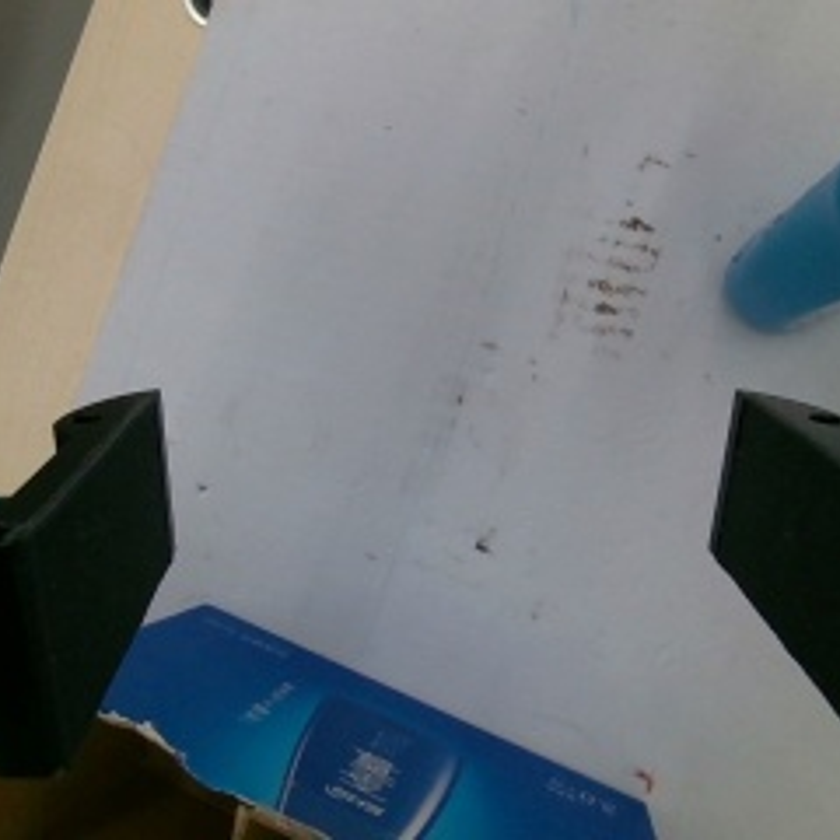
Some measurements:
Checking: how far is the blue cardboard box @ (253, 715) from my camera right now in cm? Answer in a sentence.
Seen from the camera, the blue cardboard box @ (253, 715) lies at a depth of 30.7 cm.

